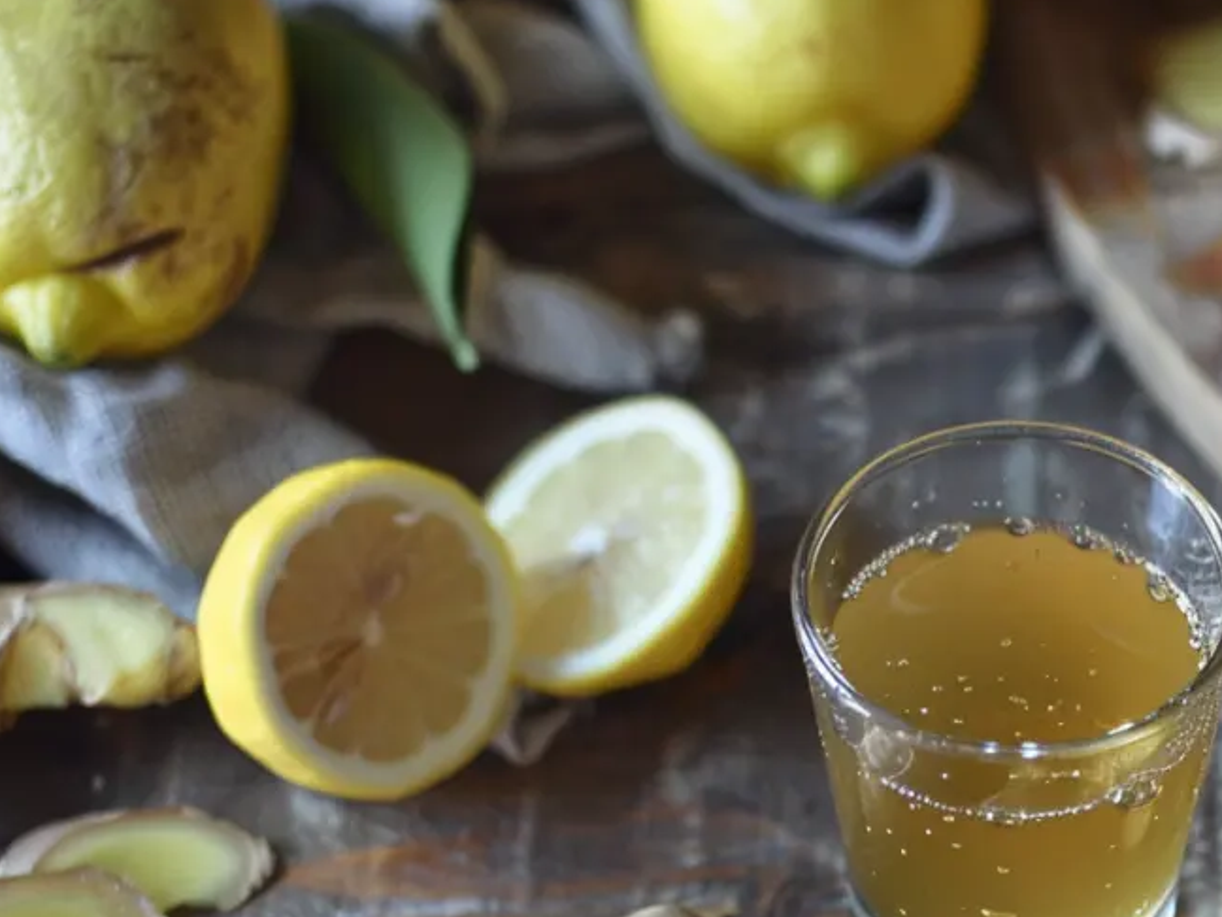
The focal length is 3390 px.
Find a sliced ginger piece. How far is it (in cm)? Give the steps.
Position in the image: (151, 853)
Edge pixels: (12, 842), (272, 865)
Size in pixels = sqrt((272 - 12)^2 + (865 - 842)^2) = 261 px
Actual size ≈ 4.5 cm
Depth = focal length * actual size / size in pixels = 3390 * 4.5 / 261 = 58.4 cm
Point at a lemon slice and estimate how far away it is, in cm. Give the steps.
Position in the image: (359, 631)
Edge pixels: (340, 793), (381, 463)
Size in pixels = sqrt((381 - 340)^2 + (793 - 463)^2) = 333 px
Actual size ≈ 5.7 cm
Depth = focal length * actual size / size in pixels = 3390 * 5.7 / 333 = 58.0 cm
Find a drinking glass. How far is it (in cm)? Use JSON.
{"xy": [1015, 725], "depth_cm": 54.5}
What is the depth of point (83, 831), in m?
0.580
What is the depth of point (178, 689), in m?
0.590
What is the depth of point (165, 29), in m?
0.588
